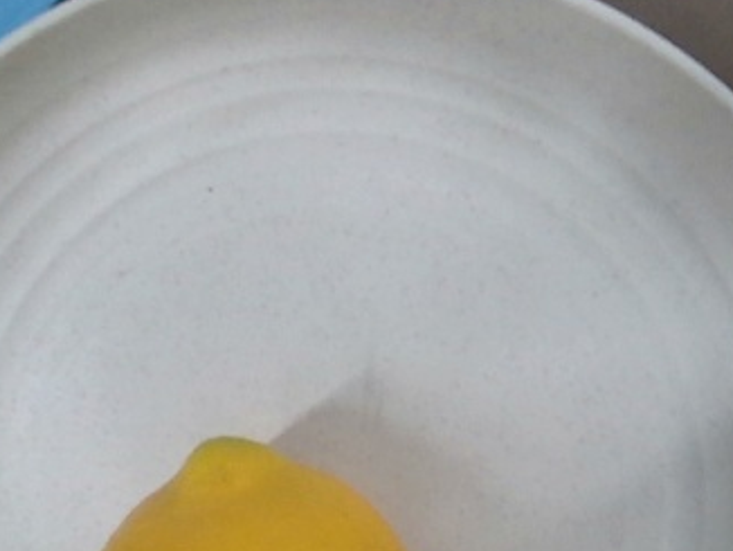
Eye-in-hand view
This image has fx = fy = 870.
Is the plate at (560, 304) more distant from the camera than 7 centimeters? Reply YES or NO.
YES
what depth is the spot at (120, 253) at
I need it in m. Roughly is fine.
About 0.18 meters
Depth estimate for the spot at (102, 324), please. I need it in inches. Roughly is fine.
About 7 inches
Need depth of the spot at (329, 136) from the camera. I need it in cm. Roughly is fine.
About 18 centimeters
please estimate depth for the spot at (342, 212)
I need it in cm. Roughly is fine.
About 18 centimeters
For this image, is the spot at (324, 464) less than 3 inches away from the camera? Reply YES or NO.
NO
